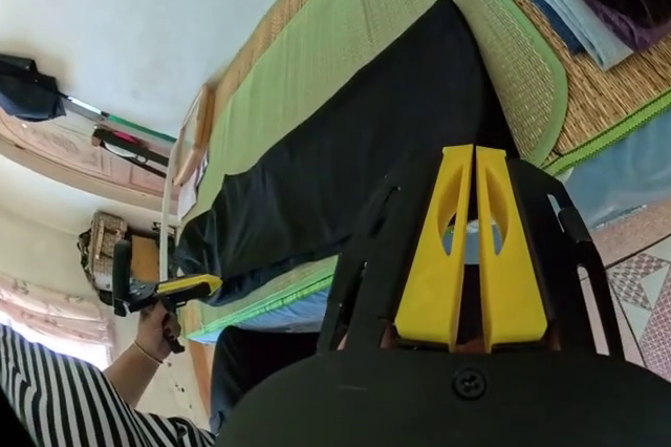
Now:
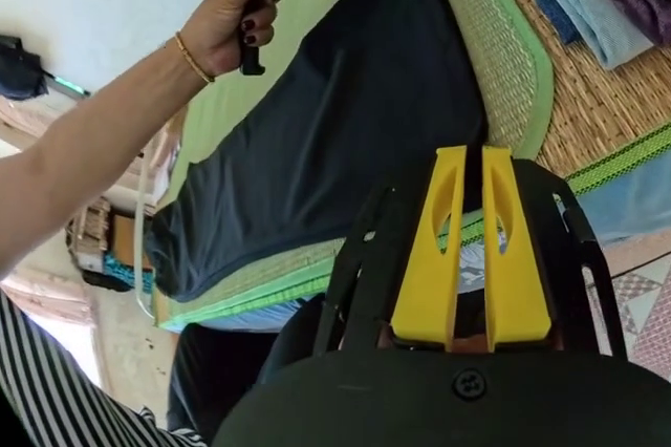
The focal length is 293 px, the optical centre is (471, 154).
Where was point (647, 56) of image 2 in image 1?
[631, 59]
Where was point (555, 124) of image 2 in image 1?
[570, 110]
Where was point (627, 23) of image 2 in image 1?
[615, 38]
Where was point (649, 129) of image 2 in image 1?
[635, 108]
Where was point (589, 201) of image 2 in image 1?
[596, 163]
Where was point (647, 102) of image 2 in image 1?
[632, 90]
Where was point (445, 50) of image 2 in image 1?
[482, 63]
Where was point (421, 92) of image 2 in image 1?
[467, 95]
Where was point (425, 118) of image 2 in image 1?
[472, 114]
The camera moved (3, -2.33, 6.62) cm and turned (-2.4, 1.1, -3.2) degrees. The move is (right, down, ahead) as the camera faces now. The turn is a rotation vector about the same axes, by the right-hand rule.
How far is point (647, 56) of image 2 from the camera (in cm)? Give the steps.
Same point in image 1: (631, 59)
Lens distortion: too large to triangulate
Estimated depth ≈ 14.6 cm
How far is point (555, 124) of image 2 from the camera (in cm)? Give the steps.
Same point in image 1: (570, 110)
Lens distortion: small
Without the rotation = (570, 110) rotated by (2.4, -1.1, 3.2) degrees = (567, 103)
Disparity in y = 103 − 124 = -21 px
Pixels from centre = 103 − 154 = -51 px
Depth = (focal length × move down − pixels from centre × move ahead) / disparity = (293 × (-2.33) − (-51) × 6.62) / (-21) = (-682.69 − (-337.62)) / (-21) = -345.07 / (-21) = 16.4 cm
